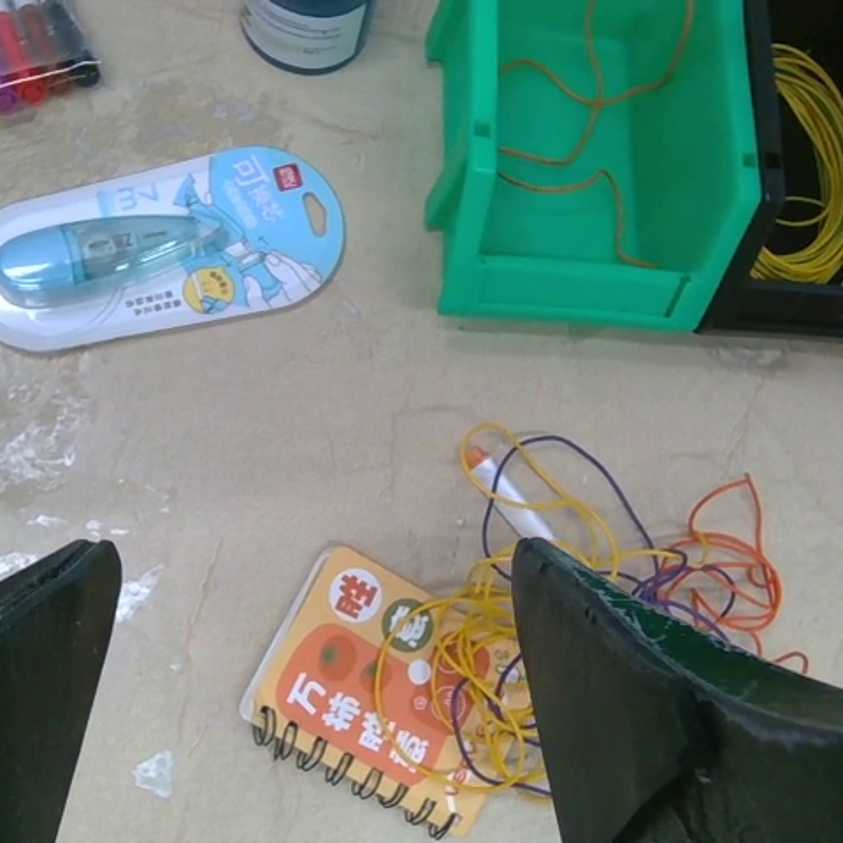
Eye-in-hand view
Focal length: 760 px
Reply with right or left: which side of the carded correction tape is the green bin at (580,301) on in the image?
right
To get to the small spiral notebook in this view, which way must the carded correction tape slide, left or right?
right
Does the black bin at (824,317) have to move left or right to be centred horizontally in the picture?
left
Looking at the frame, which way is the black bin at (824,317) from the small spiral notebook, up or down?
up
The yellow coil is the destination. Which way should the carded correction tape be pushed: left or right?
right
